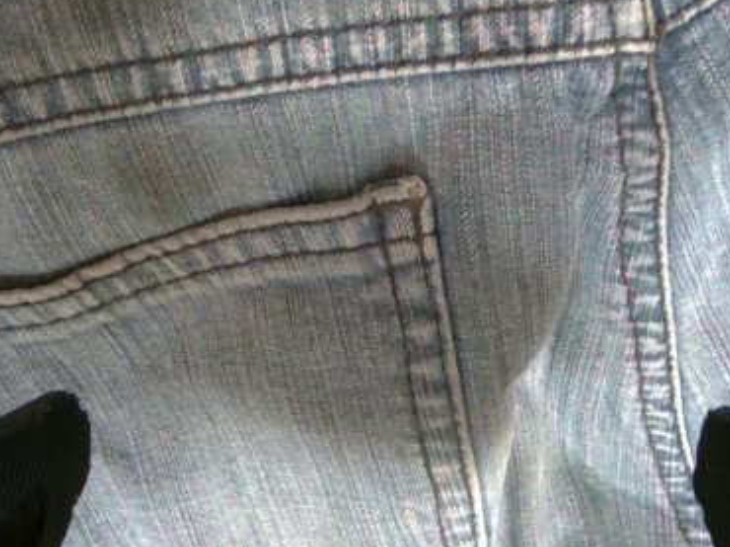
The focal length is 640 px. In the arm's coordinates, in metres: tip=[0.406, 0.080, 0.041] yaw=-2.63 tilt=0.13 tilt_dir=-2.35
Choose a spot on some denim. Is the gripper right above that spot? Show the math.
Denim: pixel (419, 160)
Going straight down, the gripper lands at: (365, 267)
Gap right in the image ≈ 0.011 m
Gap up in the image ≈ 0.025 m
Image right, in the arm's axes = (cos(yaw), sin(yaw)) = (cos(-2.63), sin(-2.63)) = (-0.872, -0.490)
Image up, in the arm's axes = (-sin(yaw), cos(yaw)) = (0.490, -0.872)
Move = gap right × image right + gap up × image up = 0.011 × (-0.872, -0.490) + 0.025 × (0.490, -0.872) = (0.003, -0.027) m
Goal = tip + move = (0.406, 0.080) + (0.003, -0.027) = (0.409, 0.053) m
Length of the move = √(0.003² + (-0.027)²) = 0.027 m
Lined up (within 0.02 m)? 0.027 ≥ 0.02, so no
